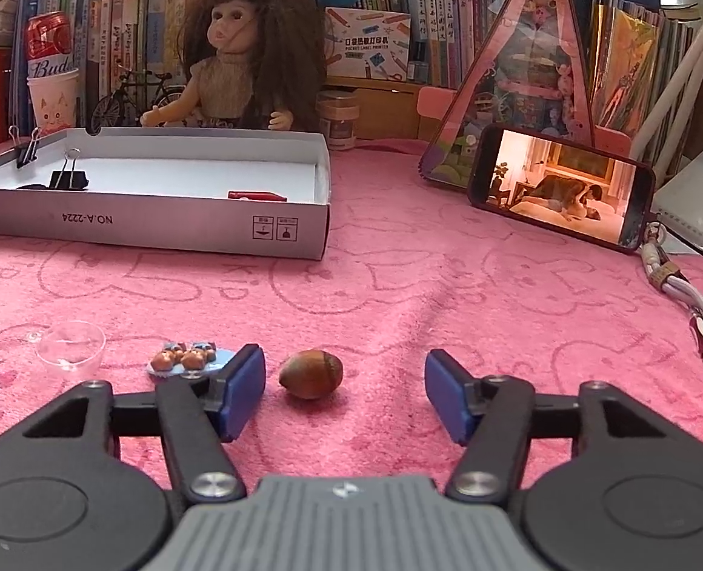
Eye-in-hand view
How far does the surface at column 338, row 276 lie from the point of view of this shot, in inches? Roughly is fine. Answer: Around 10in
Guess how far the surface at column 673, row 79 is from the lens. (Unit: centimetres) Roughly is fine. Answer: Around 47cm
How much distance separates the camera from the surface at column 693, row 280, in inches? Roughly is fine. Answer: Around 12in
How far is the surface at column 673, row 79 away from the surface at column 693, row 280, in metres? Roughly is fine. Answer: Around 0.38m
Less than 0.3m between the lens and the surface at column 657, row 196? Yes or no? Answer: No
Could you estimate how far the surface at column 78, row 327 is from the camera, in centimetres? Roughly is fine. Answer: Around 18cm
